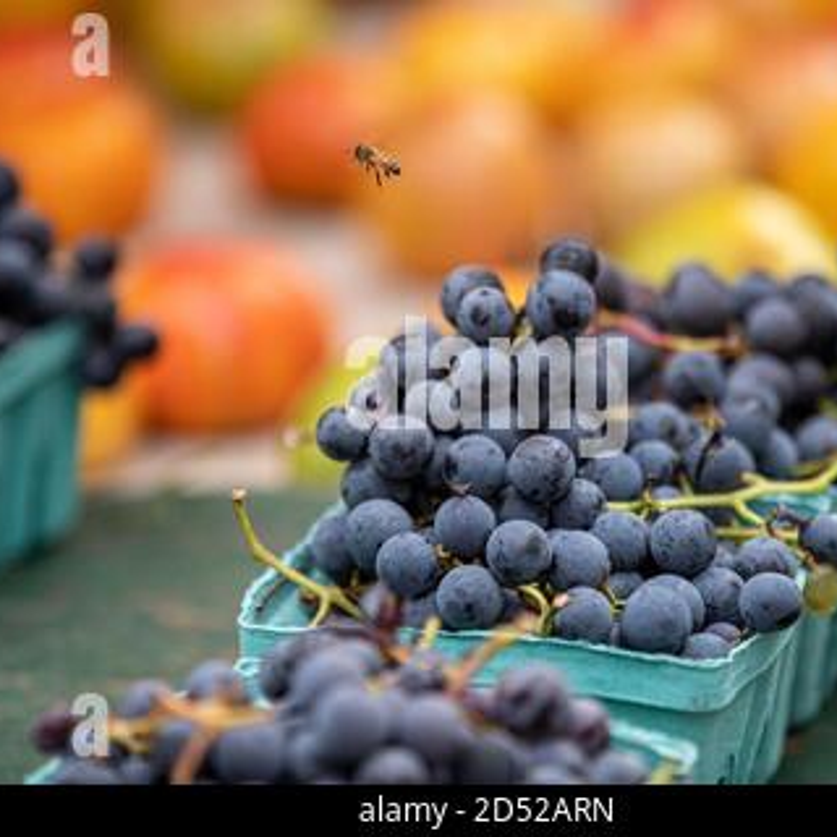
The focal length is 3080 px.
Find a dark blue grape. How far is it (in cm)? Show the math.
Position in the image: (349, 725)
Endpoints: (317, 754), (377, 699)
Size in pixels = sqrt((377 - 317)^2 + (754 - 699)^2) = 81 px
Physical size ≈ 1.7 cm
Distance from the camera = focal length * physical size / size in pixels = 3080 * 1.7 / 81 = 64.6 cm
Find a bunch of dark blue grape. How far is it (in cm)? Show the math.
Position in the image: (349, 725)
Endpoints: (35, 731), (668, 767)
Size in pixels = sqrt((668 - 35)^2 + (767 - 731)^2) = 634 px
Physical size ≈ 13.6 cm
Distance from the camera = focal length * physical size / size in pixels = 3080 * 13.6 / 634 = 66.1 cm
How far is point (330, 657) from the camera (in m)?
0.66
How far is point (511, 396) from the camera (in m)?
0.77
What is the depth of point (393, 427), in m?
0.76
